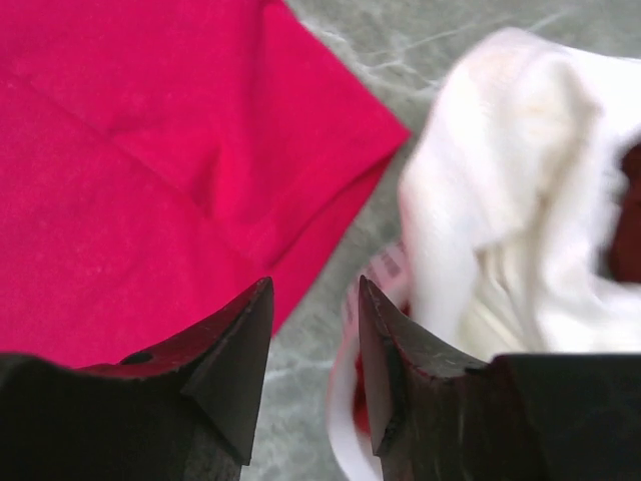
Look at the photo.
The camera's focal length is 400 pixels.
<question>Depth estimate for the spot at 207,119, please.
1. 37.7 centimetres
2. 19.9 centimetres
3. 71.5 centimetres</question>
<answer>2</answer>
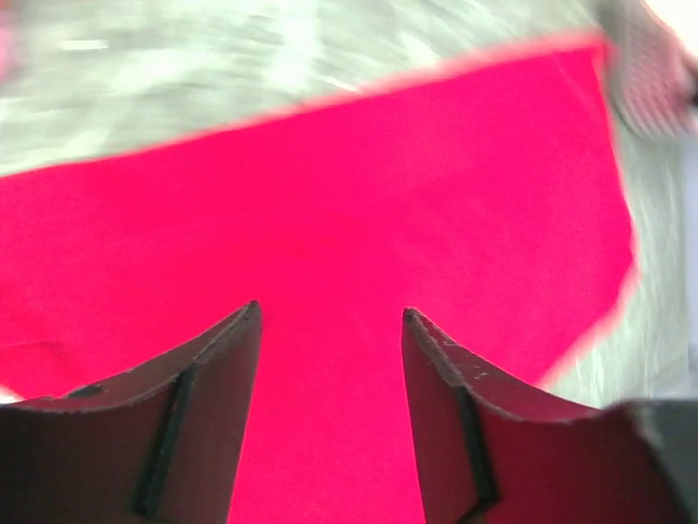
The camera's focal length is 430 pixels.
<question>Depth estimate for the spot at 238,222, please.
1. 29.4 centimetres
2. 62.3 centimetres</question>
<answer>1</answer>
